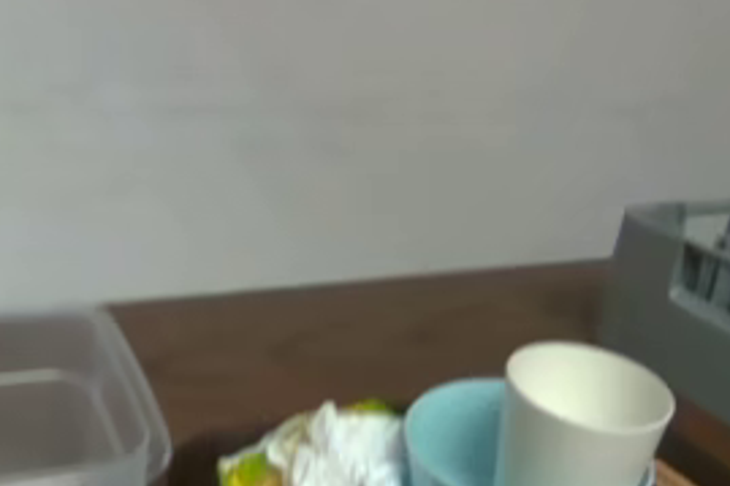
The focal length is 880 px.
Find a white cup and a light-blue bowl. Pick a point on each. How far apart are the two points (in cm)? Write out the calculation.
White cup: at (587, 400), depth ≈ 42.6 cm
Light-blue bowl: at (446, 424), depth ≈ 46.4 cm
Difference across the image ≈ 6.6 cm
Depth difference = 46.4 - 42.6 = 3.8 cm
Distance = √(difference across the image² + depth difference²) = √(6.6² + 3.8²) = 7.6 cm
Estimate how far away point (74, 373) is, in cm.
38.3
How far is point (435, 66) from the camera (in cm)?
69.7
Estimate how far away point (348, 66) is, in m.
0.665
